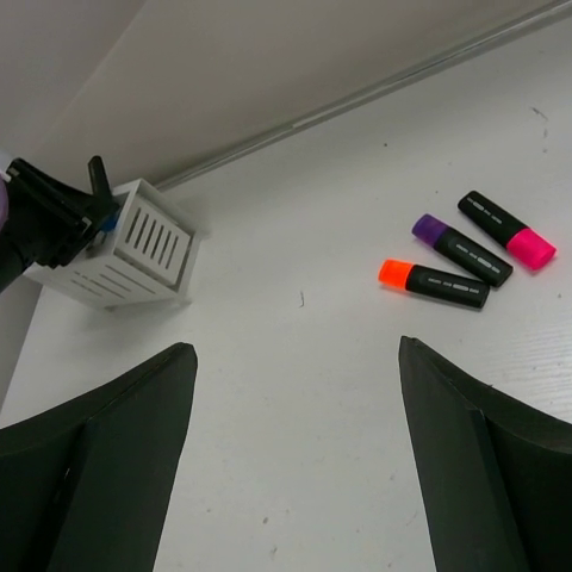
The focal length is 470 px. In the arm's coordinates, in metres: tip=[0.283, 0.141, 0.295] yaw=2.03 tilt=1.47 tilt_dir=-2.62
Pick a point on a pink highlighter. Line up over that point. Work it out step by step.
Pink highlighter: at (495, 221)
Spot straight below the gripper: (497, 487)
Error right in the picture ≈ 0.050 m
Error up in the picture ≈ 0.218 m
Picture right, in the arm's axes = (cos(yaw), sin(yaw)) = (cos(2.03), sin(2.03)) = (-0.443, 0.896)
Picture up, in the arm's axes = (-sin(yaw), cos(yaw)) = (-0.896, -0.443)
Move = error right * picture right + error up * picture up = 0.050 * (-0.443, 0.896) + 0.218 * (-0.896, -0.443) = (-0.217, -0.052) m
New position = tip + move = (0.283, 0.141) + (-0.217, -0.052) = (0.066, 0.089) m
Length of the move = sqrt((-0.217)^2 + (-0.052)^2) = 0.223 m
Lined up already (within 0.02 m)? 0.223 >= 0.02, so no
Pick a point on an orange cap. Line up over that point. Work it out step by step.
Orange cap: at (395, 273)
Spot straight below the gripper: (497, 487)
Error right in the picture ≈ -0.049 m
Error up in the picture ≈ 0.196 m
Picture right, in the arm's axes = (cos(yaw), sin(yaw)) = (cos(2.03), sin(2.03)) = (-0.443, 0.896)
Picture up, in the arm's axes = (-sin(yaw), cos(yaw)) = (-0.896, -0.443)
Move = error right * picture right + error up * picture up = -0.049 * (-0.443, 0.896) + 0.196 * (-0.896, -0.443) = (-0.154, -0.131) m
New position = tip + move = (0.283, 0.141) + (-0.154, -0.131) = (0.129, 0.010) m
Length of the move = sqrt((-0.154)^2 + (-0.131)^2) = 0.202 m
Lined up already (within 0.02 m)? 0.202 >= 0.02, so no
